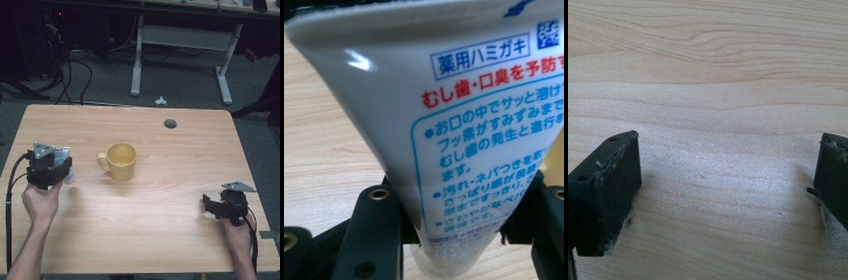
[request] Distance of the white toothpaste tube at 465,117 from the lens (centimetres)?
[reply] Close to 4.9 cm.
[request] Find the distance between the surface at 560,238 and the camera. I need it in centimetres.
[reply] Approximately 6.0 cm.
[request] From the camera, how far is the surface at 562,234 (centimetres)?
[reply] It's roughly 5.9 cm from the lens.
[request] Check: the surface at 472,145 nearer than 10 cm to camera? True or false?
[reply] True
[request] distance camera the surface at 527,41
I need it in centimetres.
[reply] I'd say 4.4 cm.
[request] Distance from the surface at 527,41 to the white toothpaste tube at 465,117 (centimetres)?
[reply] ~1.7 cm
